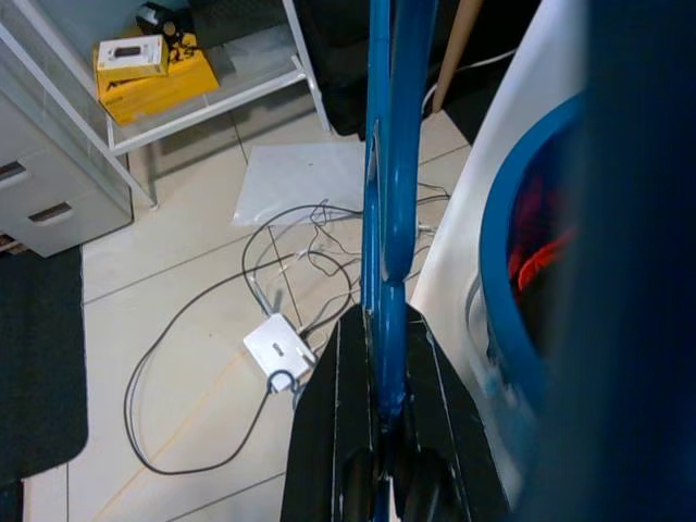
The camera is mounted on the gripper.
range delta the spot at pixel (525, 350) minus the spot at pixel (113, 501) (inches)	-25.7
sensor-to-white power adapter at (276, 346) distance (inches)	34.8
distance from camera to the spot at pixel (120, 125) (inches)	39.6
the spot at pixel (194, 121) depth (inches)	39.7
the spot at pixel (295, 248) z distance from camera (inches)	39.7
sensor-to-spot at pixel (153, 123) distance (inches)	40.2
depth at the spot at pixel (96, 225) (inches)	42.7
